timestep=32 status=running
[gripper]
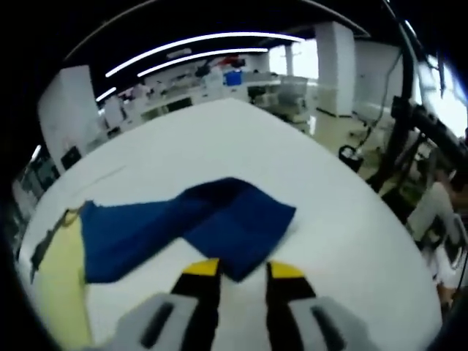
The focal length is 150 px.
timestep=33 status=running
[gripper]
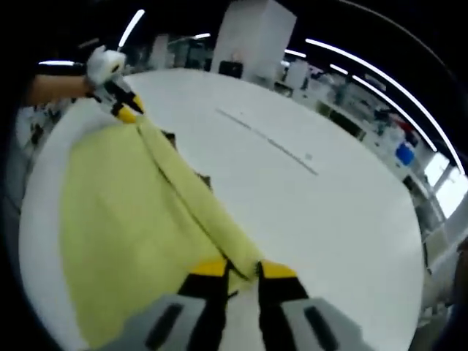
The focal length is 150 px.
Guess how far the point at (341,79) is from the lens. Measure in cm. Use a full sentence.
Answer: The depth of the point at (341,79) is 371.9 centimetres.
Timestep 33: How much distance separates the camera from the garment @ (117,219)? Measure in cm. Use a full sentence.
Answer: The garment @ (117,219) has a depth from the camera of 11.5 centimetres.
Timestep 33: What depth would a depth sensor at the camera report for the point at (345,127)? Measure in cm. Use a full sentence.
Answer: The point at (345,127) lies at roughly 222.5 centimetres from the camera.
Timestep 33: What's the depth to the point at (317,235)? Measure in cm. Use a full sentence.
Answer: The distance from the camera to the point at (317,235) comes out to 16.0 centimetres.
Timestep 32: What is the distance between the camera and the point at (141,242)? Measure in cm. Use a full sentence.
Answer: Measured from the camera, the point at (141,242) is 14.4 centimetres away.
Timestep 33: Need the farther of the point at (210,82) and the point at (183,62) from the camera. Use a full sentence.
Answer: Of the pair the point at (210,82) and the point at (183,62), the one farther out is the point at (183,62).
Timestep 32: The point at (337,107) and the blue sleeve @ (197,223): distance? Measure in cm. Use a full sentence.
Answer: The straight-line distance between the point at (337,107) and the blue sleeve @ (197,223) is 401.8 centimetres.
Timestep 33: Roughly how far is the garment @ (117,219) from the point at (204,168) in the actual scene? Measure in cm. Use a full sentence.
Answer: The direct distance between the garment @ (117,219) and the point at (204,168) works out to 12.4 centimetres.
